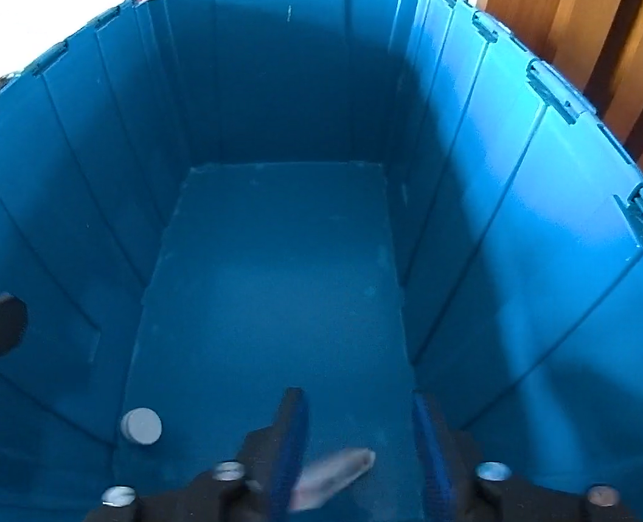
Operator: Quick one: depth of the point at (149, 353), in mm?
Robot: Approx. 382 millimeters.
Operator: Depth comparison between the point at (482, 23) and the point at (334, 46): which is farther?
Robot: The point at (334, 46).
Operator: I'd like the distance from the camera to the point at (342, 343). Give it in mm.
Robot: Approx. 392 millimeters.
